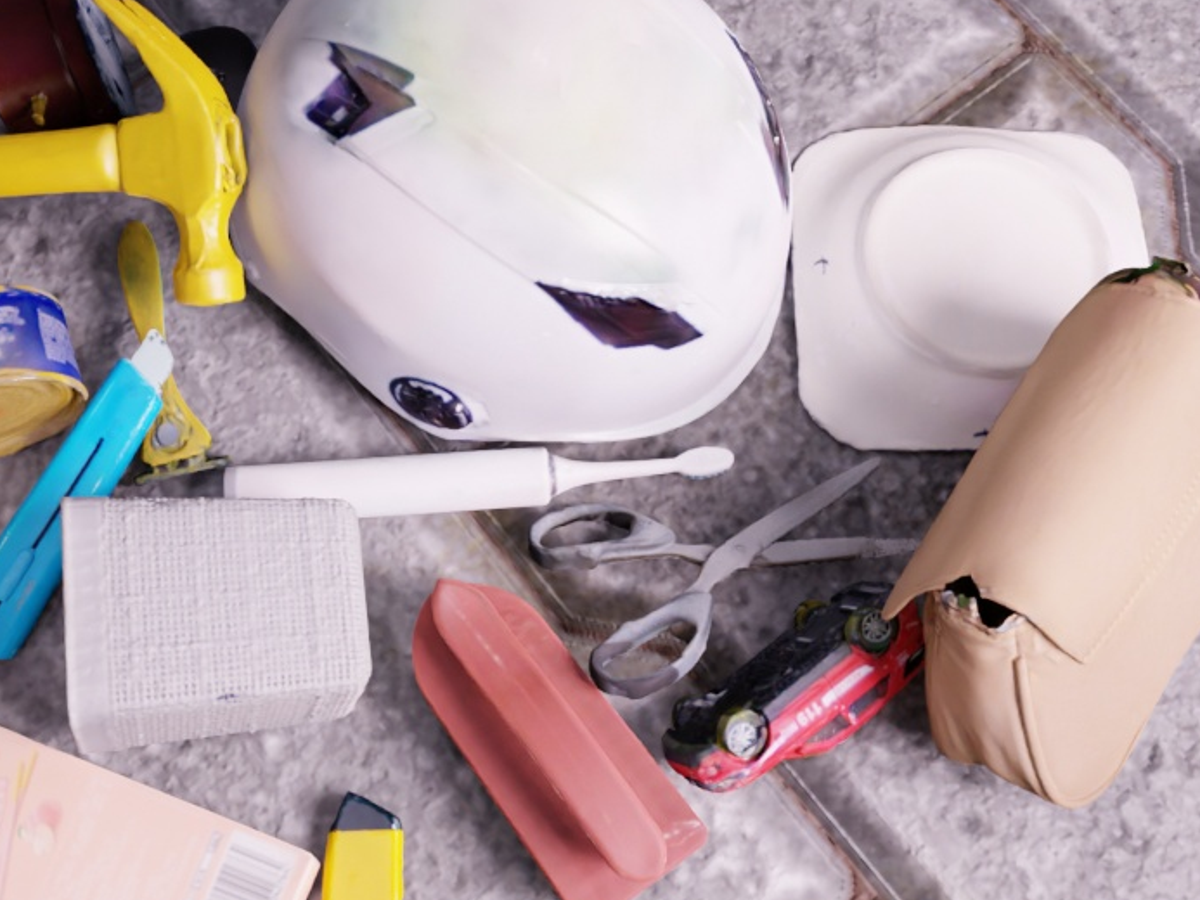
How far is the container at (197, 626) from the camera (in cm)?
63.7
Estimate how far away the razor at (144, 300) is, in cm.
71.5
